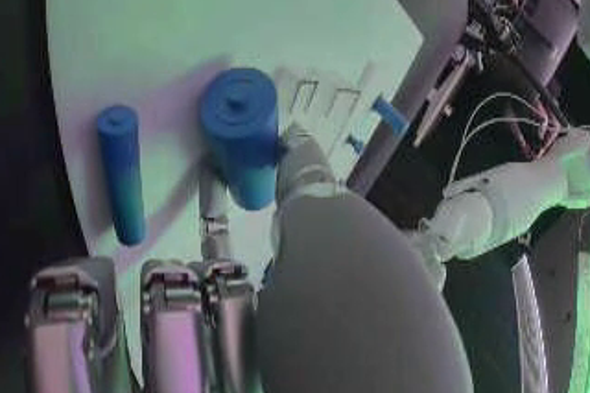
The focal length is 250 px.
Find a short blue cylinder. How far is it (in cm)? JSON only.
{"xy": [117, 126], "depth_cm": 6.8}
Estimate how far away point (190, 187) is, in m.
0.13
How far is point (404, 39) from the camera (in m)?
0.22
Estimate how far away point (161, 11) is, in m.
0.07
